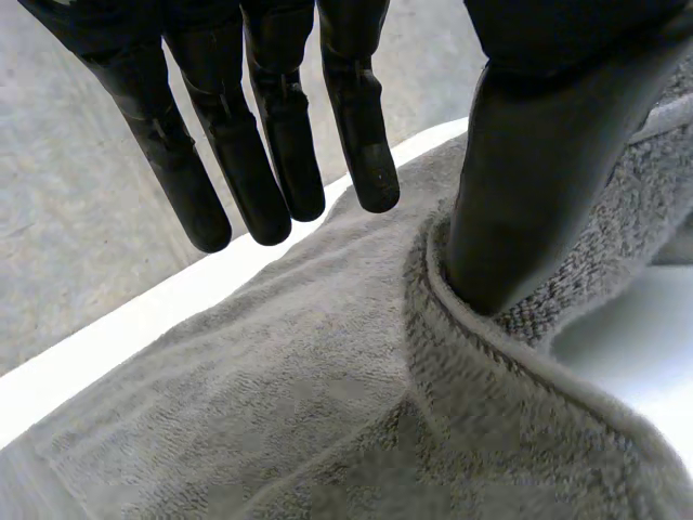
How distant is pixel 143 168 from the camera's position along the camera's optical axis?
1.974 ft

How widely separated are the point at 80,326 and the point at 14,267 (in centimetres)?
10.6

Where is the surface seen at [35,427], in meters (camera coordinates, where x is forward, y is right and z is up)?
(0.374, -0.277, -0.146)

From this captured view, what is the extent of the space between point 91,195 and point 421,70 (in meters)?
0.75

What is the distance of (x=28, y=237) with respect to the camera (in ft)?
1.71

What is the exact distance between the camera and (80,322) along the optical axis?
0.56 metres

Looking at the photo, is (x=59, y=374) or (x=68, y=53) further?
(x=68, y=53)

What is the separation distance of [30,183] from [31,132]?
63 mm

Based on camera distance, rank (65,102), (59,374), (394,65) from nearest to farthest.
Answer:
(59,374) < (65,102) < (394,65)

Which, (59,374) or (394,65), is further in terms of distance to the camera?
(394,65)

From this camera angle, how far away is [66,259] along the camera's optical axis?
1.794ft

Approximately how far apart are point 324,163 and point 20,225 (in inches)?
19.10

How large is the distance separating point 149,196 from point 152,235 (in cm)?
5.6

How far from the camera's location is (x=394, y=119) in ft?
3.04

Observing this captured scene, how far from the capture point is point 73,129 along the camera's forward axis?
0.55 meters

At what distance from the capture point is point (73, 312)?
55.4 centimetres

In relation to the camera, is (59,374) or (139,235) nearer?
(59,374)

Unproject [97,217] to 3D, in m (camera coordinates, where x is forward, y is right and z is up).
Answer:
(0.569, -0.336, 0.063)

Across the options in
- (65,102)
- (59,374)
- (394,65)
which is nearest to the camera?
(59,374)

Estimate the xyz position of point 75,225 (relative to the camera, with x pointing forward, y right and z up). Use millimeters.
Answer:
(552, -356, 49)

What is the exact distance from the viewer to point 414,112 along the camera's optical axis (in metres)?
0.97

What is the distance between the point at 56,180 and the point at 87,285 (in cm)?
14.0

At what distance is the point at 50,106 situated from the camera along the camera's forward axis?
530mm
